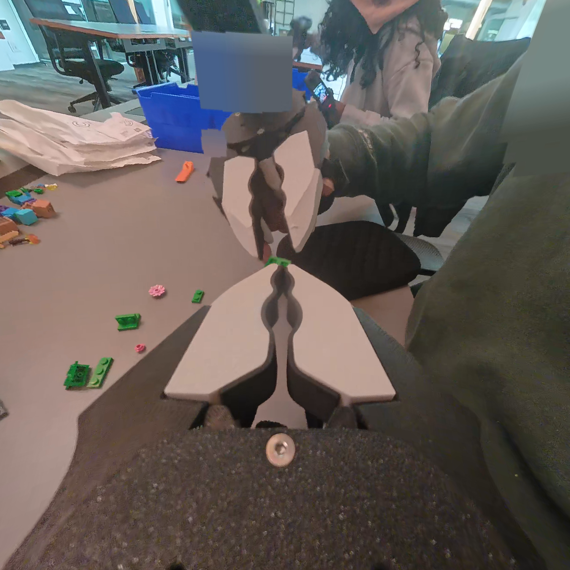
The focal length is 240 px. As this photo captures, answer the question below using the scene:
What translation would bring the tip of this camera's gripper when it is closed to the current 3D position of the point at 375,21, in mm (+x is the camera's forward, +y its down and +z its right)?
(418, -609, 213)

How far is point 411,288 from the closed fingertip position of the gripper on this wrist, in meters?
0.24

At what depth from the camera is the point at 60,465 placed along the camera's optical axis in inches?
5.94

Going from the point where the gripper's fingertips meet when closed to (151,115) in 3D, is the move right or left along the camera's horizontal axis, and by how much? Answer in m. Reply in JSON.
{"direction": "left", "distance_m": 0.269}

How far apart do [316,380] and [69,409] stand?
20.4cm

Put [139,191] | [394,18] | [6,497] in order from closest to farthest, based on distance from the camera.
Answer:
1. [6,497]
2. [139,191]
3. [394,18]

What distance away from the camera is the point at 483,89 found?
266 mm

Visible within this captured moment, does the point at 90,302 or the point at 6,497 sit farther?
the point at 90,302

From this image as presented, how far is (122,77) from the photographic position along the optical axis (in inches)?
156.75

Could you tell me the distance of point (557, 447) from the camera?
0.12 metres

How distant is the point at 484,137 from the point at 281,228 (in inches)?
9.73

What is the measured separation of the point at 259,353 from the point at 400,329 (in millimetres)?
227

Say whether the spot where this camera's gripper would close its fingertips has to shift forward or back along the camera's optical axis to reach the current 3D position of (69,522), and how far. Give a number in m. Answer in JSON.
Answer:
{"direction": "back", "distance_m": 0.104}

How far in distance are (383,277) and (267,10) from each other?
21.229 ft

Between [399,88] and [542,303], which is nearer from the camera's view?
[542,303]

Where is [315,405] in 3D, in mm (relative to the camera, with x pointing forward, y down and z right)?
(70, 35, 9)

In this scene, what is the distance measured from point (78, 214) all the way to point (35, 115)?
0.25 m

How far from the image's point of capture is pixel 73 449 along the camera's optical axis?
0.16 m

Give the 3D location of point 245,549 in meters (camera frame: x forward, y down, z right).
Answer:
(0.037, 0.041, -0.006)

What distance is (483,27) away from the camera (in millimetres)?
3689

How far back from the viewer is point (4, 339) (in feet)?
0.66

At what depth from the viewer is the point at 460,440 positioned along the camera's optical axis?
5.5 cm

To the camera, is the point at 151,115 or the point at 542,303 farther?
the point at 151,115

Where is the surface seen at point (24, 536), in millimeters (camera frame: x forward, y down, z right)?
(130, 136, -141)

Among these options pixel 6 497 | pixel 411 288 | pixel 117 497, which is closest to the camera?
pixel 117 497

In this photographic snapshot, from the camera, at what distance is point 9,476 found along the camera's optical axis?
145 mm

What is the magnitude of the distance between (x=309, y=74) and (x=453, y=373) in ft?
2.75
